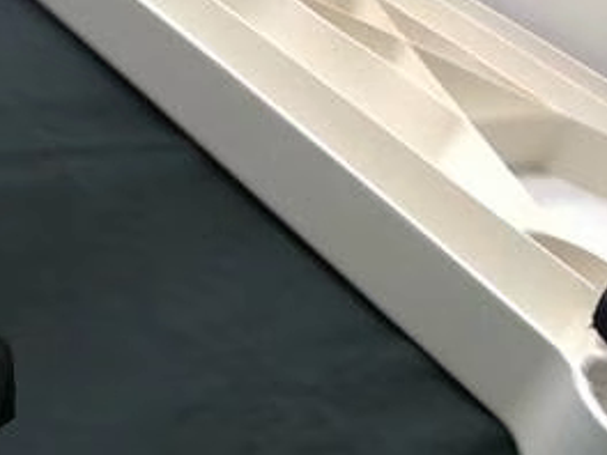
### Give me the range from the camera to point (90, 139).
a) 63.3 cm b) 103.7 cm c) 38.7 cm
c

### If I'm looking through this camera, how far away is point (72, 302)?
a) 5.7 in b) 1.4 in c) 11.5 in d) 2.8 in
c

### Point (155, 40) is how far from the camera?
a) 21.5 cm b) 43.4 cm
b

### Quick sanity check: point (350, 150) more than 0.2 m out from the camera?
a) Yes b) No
a

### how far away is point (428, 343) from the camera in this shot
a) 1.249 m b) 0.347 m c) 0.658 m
b

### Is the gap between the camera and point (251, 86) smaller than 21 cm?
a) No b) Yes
a

